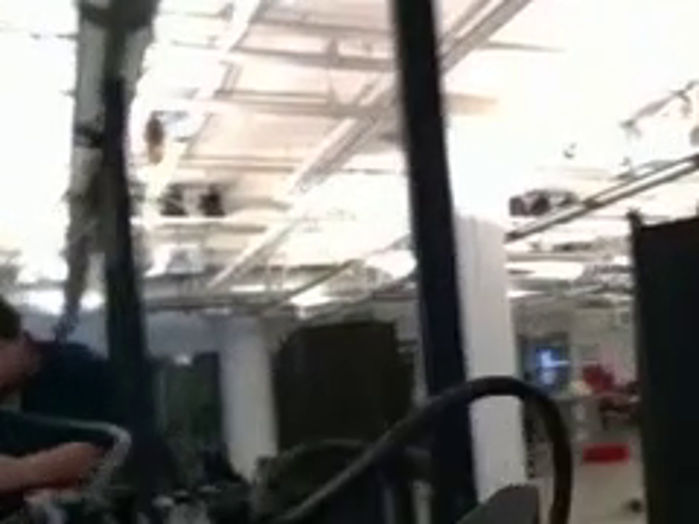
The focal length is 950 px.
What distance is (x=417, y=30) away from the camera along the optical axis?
0.893 metres

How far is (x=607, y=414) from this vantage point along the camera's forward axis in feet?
15.981

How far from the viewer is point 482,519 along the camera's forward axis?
3.57 inches

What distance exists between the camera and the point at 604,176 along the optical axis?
479.3 centimetres

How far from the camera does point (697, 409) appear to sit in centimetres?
294.3

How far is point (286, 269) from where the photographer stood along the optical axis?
521.9 cm

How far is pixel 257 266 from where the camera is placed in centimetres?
525.1

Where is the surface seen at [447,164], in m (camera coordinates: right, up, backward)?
(0.091, 0.088, -0.881)

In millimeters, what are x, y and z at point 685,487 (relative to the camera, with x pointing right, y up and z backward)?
(1113, -751, -2967)

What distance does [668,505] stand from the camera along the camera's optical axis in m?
3.019

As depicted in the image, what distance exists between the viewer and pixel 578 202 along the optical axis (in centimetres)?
485.3

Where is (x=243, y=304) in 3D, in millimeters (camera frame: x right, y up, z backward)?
(-524, -235, -5264)
